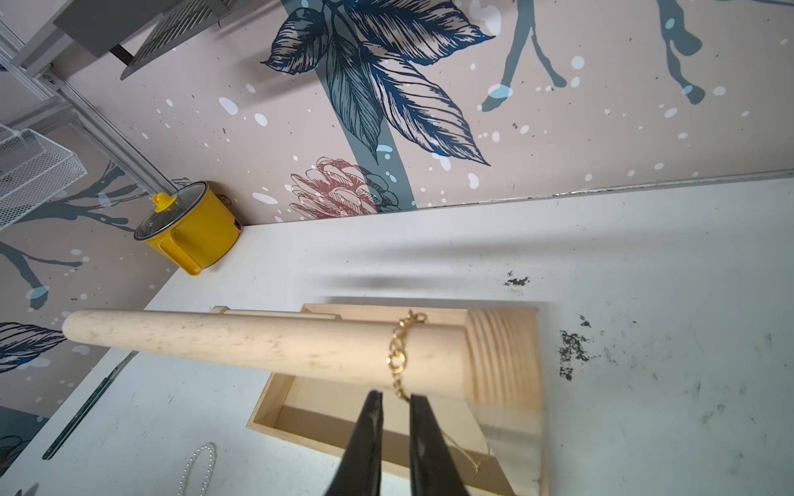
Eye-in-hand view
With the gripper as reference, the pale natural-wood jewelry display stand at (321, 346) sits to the left.
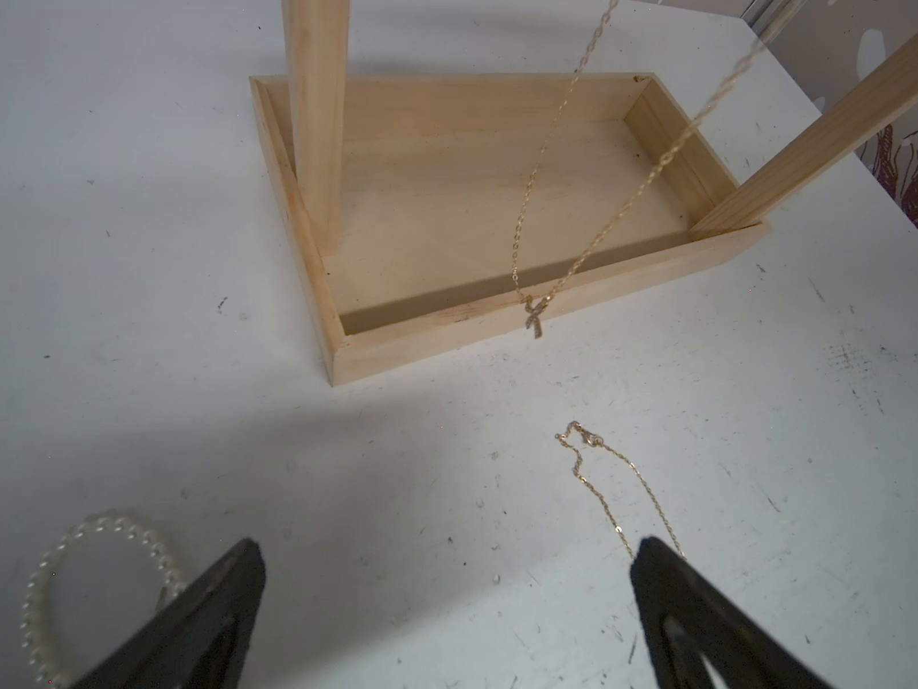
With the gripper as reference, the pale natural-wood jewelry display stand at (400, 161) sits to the left.
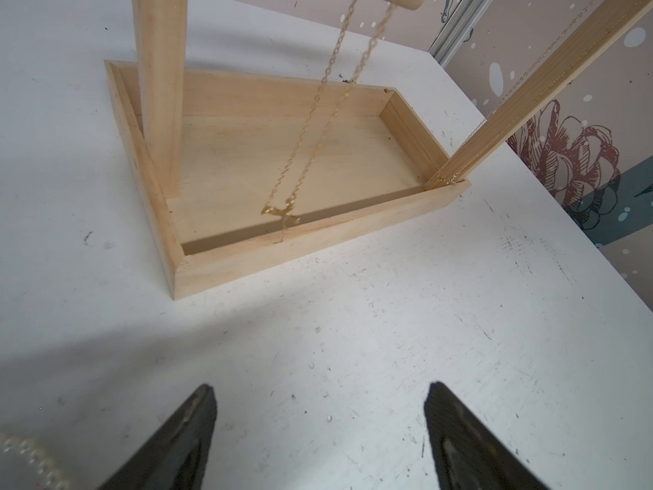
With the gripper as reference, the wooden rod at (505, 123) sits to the right.
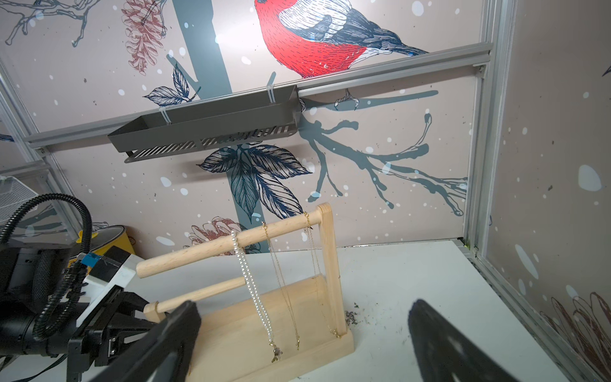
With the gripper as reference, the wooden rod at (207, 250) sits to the left.
